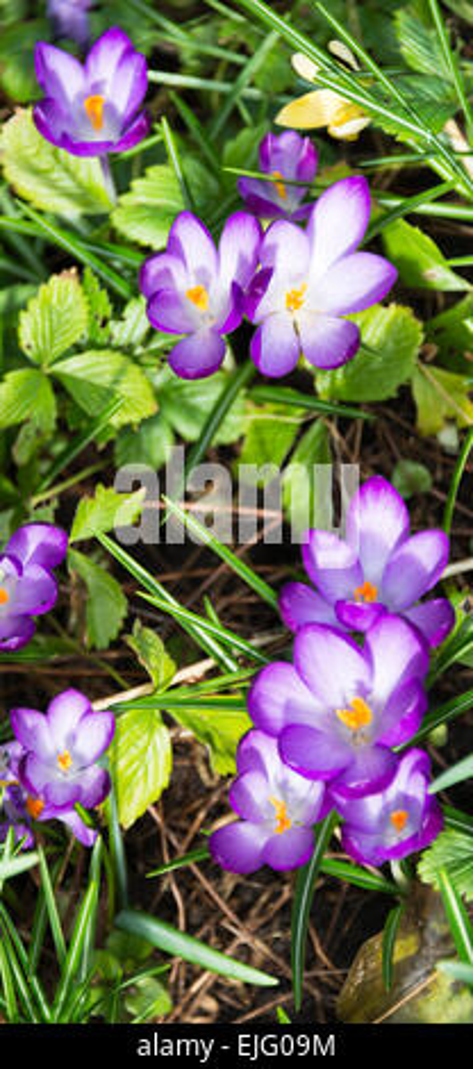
Depth estimate for the green leaf @ <189, 949>, please. Use m. A rough figure will do. Use a full sentence. -> Measured from the camera, the green leaf @ <189, 949> is 0.52 m away.
From where this photo was taken, how far away is the serrated green leaf @ <139, 763>? Use m. A rough figure will do. Use a full sentence. -> In camera coordinates, the serrated green leaf @ <139, 763> has a depth of 0.53 m.
Give me the range from the camera to the point at <260, 824>. Use m. A rough figure will do. Use a full sentence. -> The point at <260, 824> is at a depth of 0.51 m.
Is the gap between the camera and the crocus petal @ <376, 524> smaller than 0.34 m? True or false? -> false
For the log: distance between the purple crocus flower @ <317, 283> and the crocus petal @ <376, 524>? Use m. A rough figure will do. Use a full sentence. -> The actual distance between the purple crocus flower @ <317, 283> and the crocus petal @ <376, 524> is close to 0.09 m.
